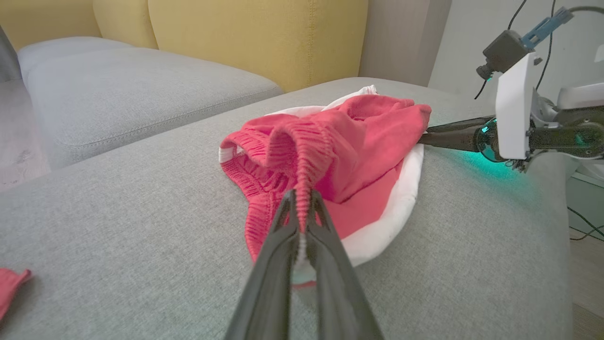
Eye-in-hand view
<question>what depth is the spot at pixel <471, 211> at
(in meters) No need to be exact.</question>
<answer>Around 0.21 m.</answer>
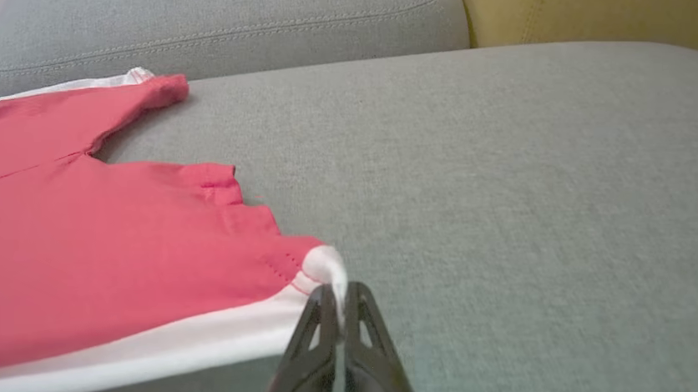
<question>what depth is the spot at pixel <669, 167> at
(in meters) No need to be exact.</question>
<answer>Around 0.24 m.</answer>
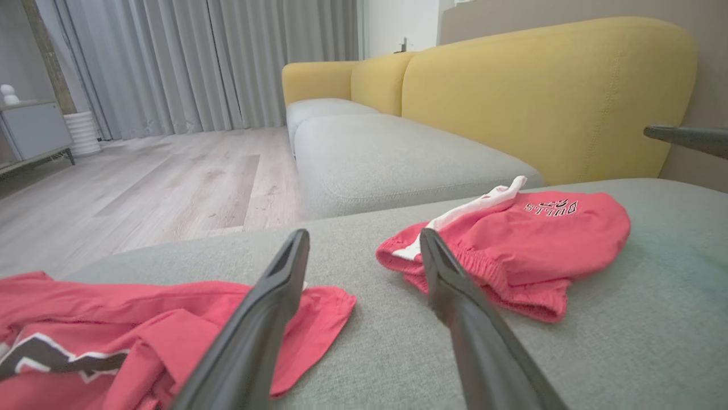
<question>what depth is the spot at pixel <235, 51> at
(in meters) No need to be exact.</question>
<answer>Around 2.97 m.</answer>
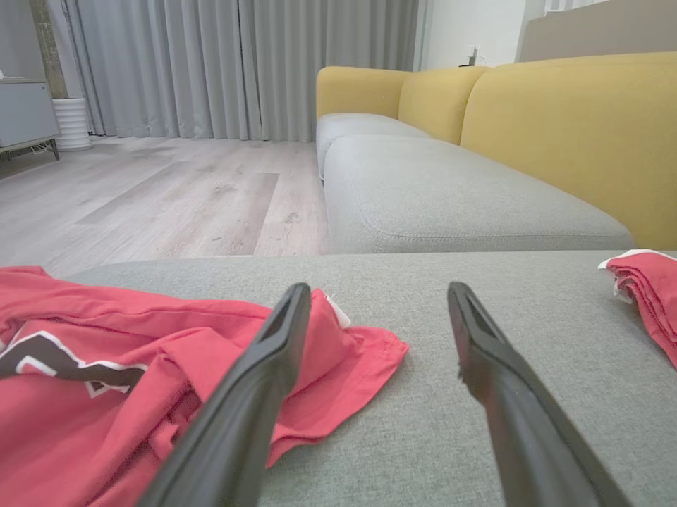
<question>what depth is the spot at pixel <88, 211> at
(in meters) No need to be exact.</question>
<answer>Around 1.59 m.</answer>
